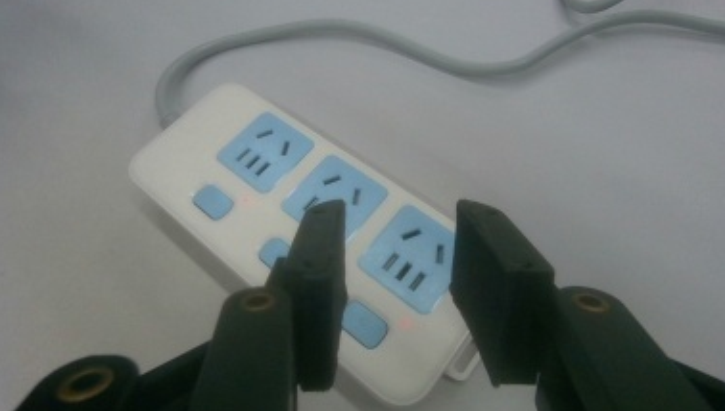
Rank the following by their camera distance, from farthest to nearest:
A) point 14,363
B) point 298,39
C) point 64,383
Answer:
point 298,39 > point 14,363 > point 64,383

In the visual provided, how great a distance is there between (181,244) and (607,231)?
205 millimetres

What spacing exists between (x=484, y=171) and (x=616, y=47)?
12.5 cm

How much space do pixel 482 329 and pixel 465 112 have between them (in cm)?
17.1

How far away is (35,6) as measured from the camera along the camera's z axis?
0.297 metres

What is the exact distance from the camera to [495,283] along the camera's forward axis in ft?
0.250

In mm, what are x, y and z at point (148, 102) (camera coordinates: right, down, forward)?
(-128, -61, 249)

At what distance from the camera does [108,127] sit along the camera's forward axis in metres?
0.241

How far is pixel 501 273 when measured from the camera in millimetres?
74

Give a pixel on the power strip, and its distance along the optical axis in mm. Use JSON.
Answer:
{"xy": [290, 202], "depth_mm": 177}

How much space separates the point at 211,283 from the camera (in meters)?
0.194

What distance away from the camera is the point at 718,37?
24.9cm

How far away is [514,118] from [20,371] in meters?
0.266

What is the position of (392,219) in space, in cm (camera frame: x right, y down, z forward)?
(1.2, 0.6, 17.0)

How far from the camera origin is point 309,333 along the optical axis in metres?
0.075

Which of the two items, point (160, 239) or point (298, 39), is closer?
point (160, 239)

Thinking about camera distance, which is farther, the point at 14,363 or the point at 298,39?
the point at 298,39

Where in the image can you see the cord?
[493,68]

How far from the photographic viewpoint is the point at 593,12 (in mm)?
253
